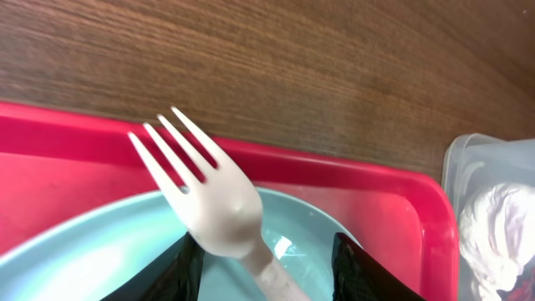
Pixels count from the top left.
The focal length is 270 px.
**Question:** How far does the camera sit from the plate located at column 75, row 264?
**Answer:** Estimated at 8.3 centimetres.

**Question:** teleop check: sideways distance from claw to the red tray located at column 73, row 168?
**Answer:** I'd say 6.5 centimetres to the left.

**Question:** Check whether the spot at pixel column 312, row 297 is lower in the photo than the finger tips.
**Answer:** Yes.

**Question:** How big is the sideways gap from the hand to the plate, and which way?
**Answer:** Something like 5.9 centimetres to the left.

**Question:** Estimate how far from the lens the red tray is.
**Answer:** I'd estimate 9.1 centimetres.

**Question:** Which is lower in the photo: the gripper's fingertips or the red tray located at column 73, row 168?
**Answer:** The gripper's fingertips are lower in the photo.

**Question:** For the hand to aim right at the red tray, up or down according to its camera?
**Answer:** I'd say up.

